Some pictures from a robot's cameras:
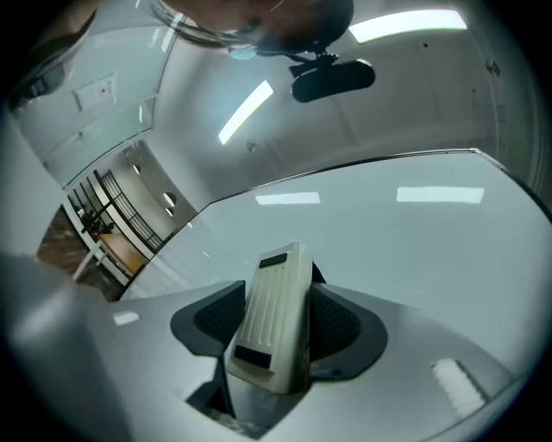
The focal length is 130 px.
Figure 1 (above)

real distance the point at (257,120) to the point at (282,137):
0.54 metres
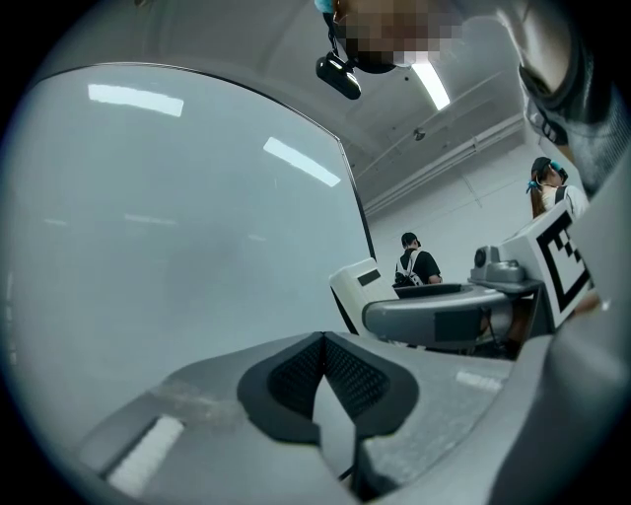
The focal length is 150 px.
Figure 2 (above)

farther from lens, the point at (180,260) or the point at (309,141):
the point at (309,141)
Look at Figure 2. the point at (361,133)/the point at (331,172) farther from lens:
the point at (361,133)
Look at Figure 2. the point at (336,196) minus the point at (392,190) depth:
-2.23 metres
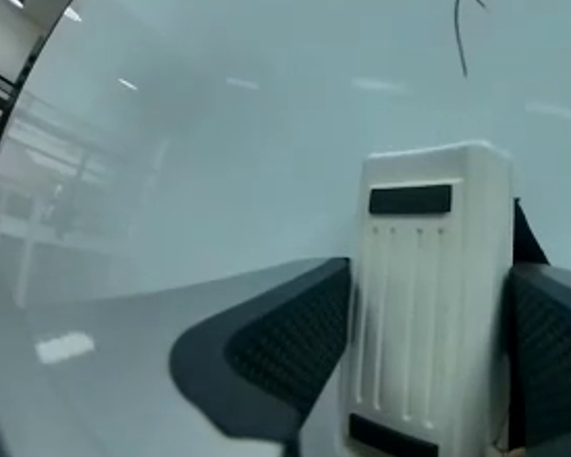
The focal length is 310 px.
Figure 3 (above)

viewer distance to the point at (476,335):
0.08 metres
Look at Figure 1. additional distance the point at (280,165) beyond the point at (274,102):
0.80 metres
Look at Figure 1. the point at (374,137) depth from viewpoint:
1.54 metres
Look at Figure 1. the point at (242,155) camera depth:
2.19 metres
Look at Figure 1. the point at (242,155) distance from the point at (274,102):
1.08 metres
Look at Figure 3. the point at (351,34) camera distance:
0.16 metres
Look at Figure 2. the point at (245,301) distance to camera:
0.14 metres
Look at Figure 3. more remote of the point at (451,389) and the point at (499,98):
the point at (499,98)
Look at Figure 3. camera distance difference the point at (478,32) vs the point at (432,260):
0.02 metres
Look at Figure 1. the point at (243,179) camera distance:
2.54 metres
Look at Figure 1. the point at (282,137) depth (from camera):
2.14 metres
